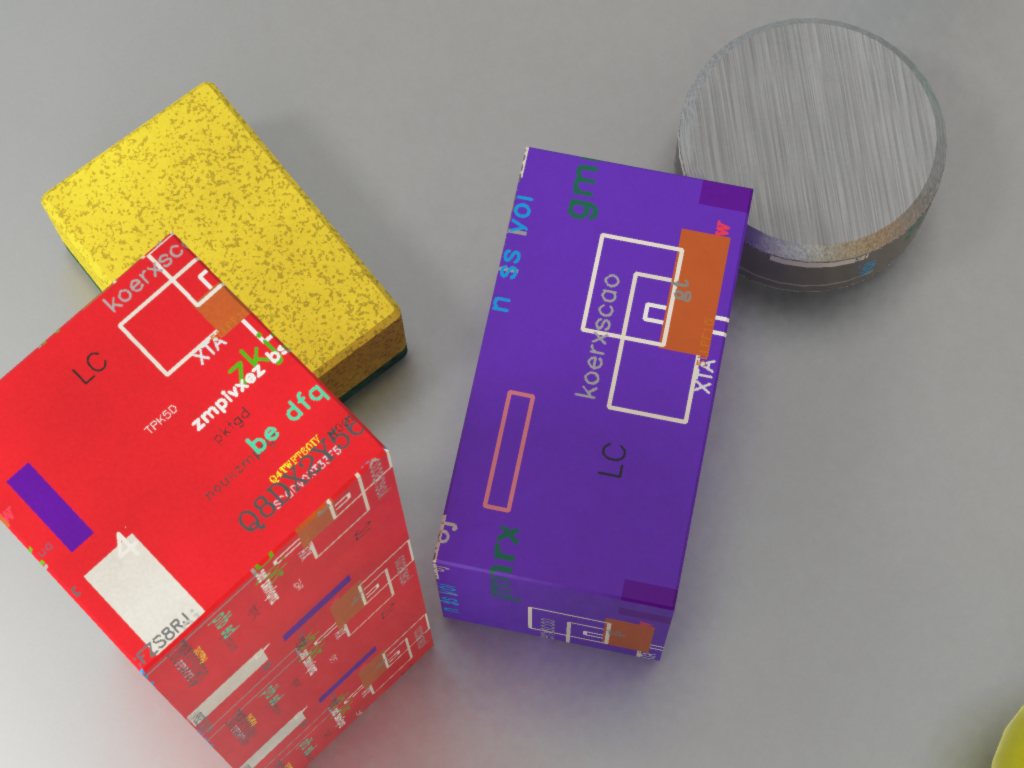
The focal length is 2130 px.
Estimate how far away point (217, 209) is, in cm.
66.4
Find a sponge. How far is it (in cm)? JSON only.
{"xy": [234, 233], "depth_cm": 66.1}
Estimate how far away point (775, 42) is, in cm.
68.4
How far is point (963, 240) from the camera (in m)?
0.700
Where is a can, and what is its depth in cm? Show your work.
Location: (816, 149)
Endpoints: (743, 34), (888, 264)
Span in the image = √((888 - 743)² + (264 - 34)²) = 272 px
Physical span ≈ 8.7 cm
Depth = focal length · physical span / span in the image = 2130 · 8.7 / 272 = 68.1 cm
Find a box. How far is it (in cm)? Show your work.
Location: (213, 512)
Endpoints: (97, 625), (337, 398)
Span in the image = √((337 - 97)² + (625 - 398)²) = 330 px
Physical span ≈ 6.9 cm
Depth = focal length · physical span / span in the image = 2130 · 6.9 / 330 = 44.5 cm
